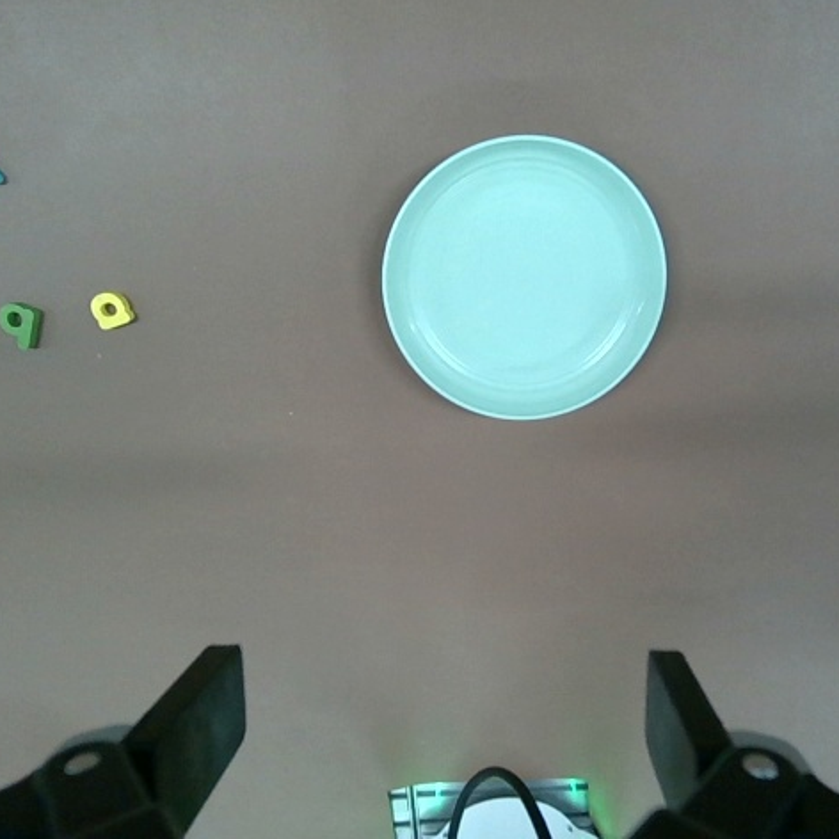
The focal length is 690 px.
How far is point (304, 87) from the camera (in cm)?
45.6
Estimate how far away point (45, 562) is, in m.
0.578
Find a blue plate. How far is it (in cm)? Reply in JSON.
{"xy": [525, 262], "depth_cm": 49.4}
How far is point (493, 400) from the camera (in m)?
0.520
